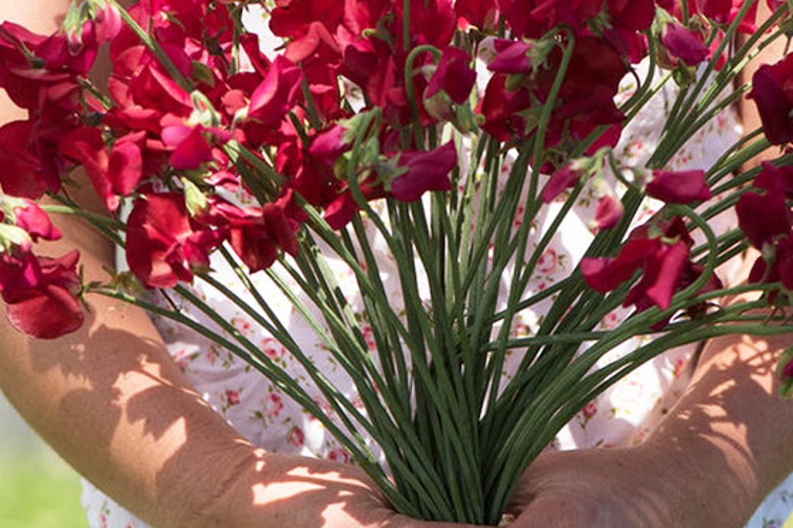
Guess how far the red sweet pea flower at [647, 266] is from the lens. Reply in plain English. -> Looks like 116cm.
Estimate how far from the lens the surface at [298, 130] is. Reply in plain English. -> It's about 120cm away.
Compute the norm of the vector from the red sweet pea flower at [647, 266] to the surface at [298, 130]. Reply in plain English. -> 16cm or so.
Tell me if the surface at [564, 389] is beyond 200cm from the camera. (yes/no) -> no
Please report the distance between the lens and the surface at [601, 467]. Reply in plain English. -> Maybe 137cm.
